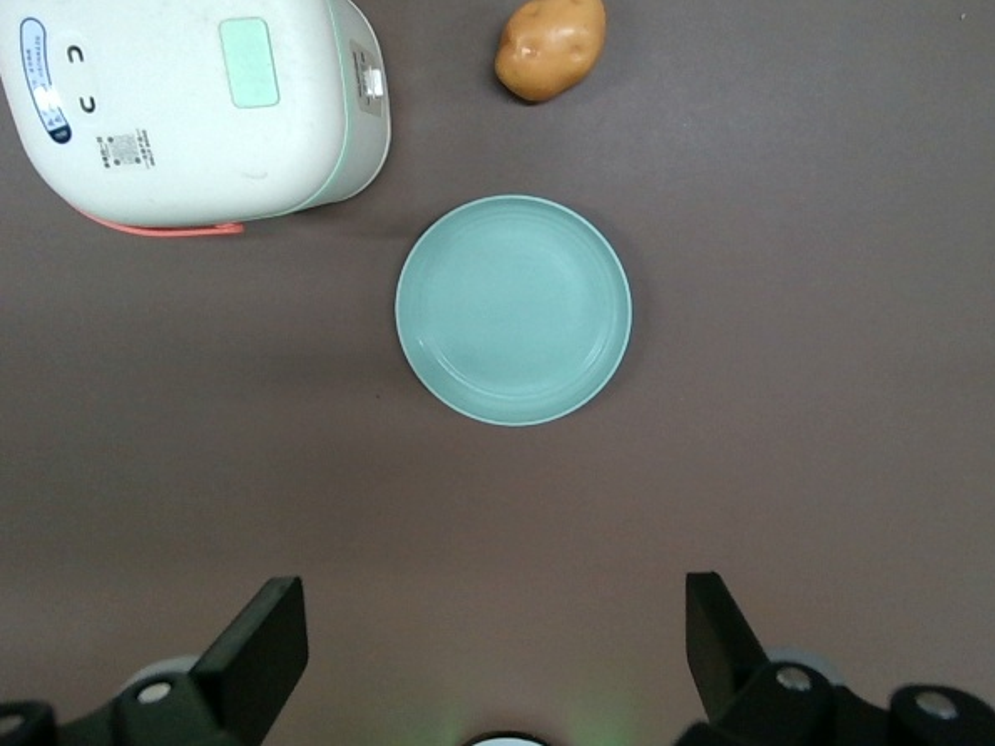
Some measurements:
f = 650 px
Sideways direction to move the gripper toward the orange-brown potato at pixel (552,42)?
right
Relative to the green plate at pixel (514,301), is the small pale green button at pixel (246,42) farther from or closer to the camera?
closer
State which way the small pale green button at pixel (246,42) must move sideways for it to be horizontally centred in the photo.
right
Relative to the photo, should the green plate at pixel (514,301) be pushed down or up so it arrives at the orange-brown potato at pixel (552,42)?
up
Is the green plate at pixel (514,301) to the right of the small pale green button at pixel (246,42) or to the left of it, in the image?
right
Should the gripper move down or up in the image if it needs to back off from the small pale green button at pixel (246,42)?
down
